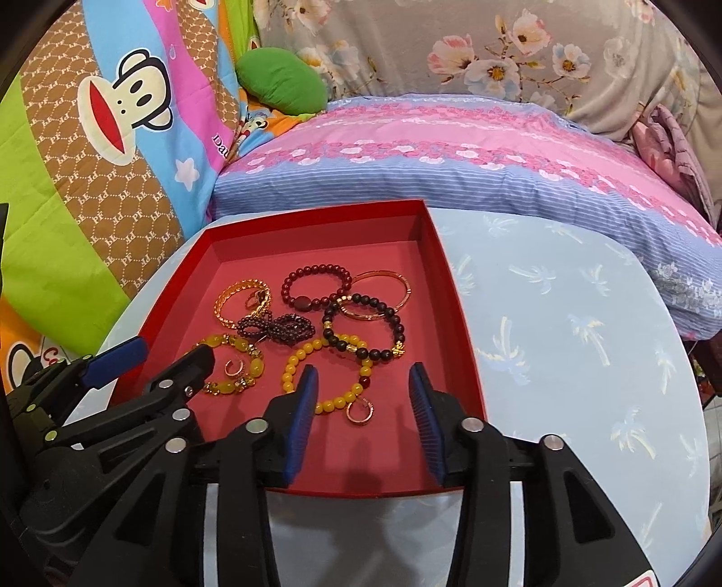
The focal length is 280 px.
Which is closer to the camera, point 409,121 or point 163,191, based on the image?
point 163,191

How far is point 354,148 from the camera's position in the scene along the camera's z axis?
1.426ft

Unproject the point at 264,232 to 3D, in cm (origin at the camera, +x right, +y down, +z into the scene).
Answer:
(-10.3, -7.5, 27.6)

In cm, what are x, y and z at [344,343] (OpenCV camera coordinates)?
(-1.2, 2.7, 18.9)

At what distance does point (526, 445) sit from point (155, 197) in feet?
1.549

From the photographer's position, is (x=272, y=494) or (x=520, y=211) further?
(x=520, y=211)

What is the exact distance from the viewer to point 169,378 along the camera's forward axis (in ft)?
0.340

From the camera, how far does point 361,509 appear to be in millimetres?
126

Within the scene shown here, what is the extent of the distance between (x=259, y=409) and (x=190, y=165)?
0.424 meters

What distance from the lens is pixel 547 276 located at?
226 mm

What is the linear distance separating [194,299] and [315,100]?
2.665ft

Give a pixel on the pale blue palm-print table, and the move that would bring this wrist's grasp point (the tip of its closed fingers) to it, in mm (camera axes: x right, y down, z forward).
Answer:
(563, 316), offset (169, -26, 63)

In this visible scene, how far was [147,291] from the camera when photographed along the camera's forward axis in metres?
0.291

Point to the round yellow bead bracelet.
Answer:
(325,375)

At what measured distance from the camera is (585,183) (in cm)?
31.5

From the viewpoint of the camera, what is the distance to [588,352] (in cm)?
16.6

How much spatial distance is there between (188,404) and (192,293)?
11.8 cm

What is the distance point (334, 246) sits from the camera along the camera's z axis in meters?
0.287
